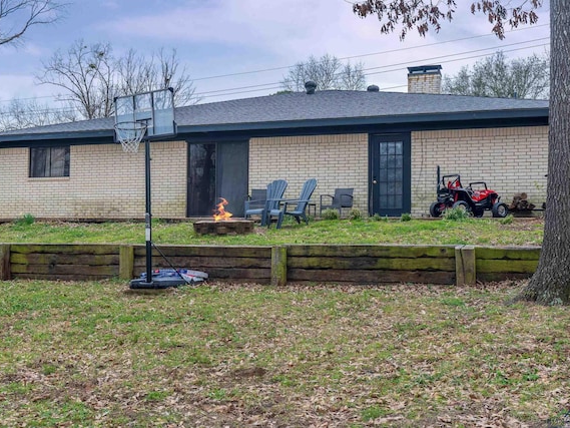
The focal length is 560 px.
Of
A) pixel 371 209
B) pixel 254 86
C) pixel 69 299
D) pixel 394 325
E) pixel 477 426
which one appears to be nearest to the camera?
pixel 477 426

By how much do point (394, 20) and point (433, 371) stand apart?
196 inches

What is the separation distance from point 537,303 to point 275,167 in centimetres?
817

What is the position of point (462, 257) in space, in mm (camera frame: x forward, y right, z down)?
(5785, 1819, 442)

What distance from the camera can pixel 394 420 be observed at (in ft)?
9.86

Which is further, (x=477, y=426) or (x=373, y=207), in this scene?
(x=373, y=207)

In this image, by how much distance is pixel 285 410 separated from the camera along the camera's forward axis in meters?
3.24

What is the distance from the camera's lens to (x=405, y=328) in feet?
14.9

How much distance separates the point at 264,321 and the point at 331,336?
0.71 m

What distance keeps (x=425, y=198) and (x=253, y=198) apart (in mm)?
3587

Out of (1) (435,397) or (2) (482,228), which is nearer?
(1) (435,397)

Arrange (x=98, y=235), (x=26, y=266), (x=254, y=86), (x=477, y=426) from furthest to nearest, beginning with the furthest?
(x=254, y=86), (x=98, y=235), (x=26, y=266), (x=477, y=426)

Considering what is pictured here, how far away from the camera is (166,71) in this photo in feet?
106

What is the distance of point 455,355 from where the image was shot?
3833mm

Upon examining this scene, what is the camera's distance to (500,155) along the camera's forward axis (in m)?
11.1

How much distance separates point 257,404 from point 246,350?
0.99 metres

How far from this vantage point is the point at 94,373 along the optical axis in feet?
13.0

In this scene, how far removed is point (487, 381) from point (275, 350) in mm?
1555

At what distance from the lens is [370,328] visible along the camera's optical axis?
4.68 m

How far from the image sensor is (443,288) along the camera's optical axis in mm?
5734

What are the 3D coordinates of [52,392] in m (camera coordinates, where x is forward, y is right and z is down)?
(3.59, -1.50, 1.15)

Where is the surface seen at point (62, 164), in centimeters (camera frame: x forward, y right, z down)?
(1378, -552, -122)

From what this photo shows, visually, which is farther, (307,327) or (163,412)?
(307,327)
